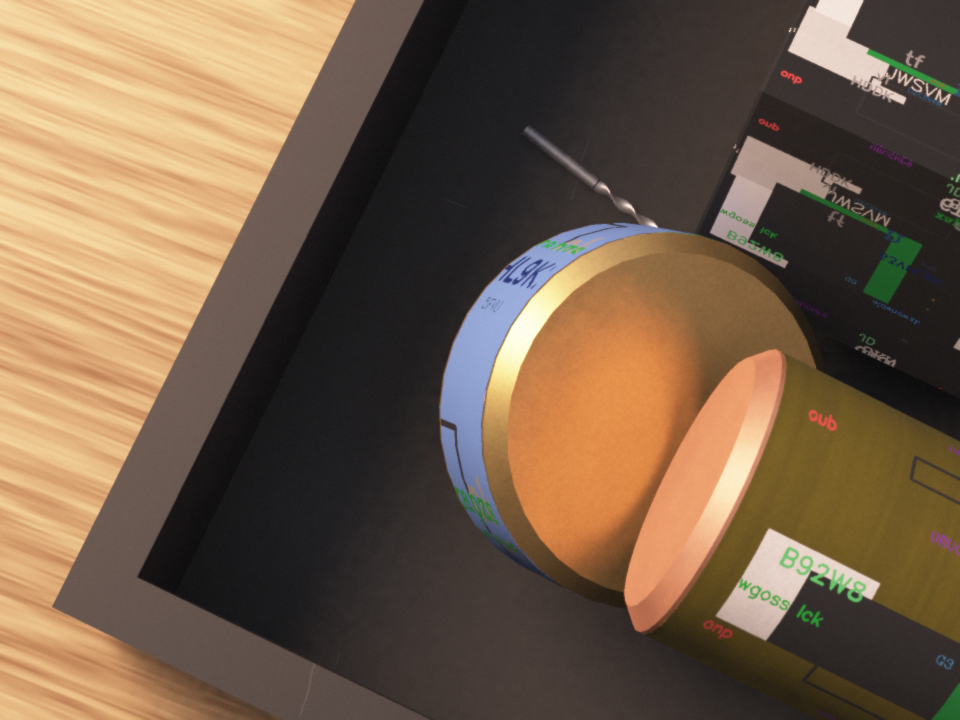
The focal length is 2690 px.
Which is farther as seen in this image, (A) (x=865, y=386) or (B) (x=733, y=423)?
(A) (x=865, y=386)

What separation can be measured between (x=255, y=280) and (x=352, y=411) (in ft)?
0.253

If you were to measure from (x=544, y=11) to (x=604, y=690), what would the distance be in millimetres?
171

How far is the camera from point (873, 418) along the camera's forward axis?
0.551 m

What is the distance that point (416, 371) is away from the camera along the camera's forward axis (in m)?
0.666

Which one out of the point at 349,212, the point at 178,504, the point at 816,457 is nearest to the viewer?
the point at 816,457

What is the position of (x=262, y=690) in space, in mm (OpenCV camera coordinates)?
(-47, 72, 584)

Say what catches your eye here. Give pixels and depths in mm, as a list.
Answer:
- can [597, 387]: 588 mm

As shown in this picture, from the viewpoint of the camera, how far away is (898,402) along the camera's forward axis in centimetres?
66.4

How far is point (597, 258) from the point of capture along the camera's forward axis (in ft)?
1.926

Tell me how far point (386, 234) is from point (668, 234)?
0.101 meters

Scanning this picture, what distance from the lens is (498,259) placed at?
2.197 feet

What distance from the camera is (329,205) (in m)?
0.610

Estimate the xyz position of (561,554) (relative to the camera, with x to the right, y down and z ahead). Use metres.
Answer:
(0.018, 0.043, 0.590)

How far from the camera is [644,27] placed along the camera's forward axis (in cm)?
67.7

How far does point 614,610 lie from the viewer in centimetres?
65.8

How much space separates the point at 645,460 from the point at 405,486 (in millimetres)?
87

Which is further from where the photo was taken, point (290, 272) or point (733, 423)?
point (290, 272)
